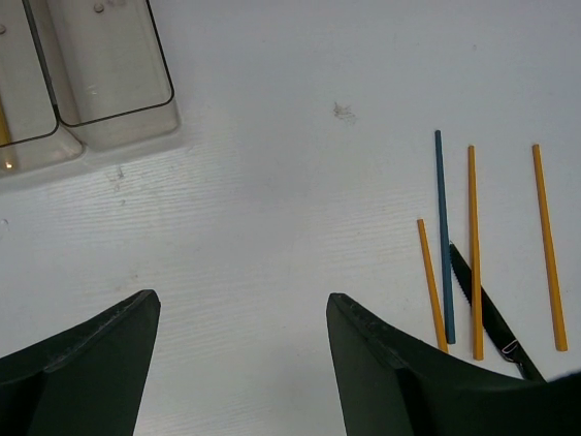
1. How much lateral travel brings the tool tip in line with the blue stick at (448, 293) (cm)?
17.0 cm right.
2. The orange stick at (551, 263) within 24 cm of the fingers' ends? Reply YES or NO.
NO.
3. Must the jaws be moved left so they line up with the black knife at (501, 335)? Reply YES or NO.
NO.
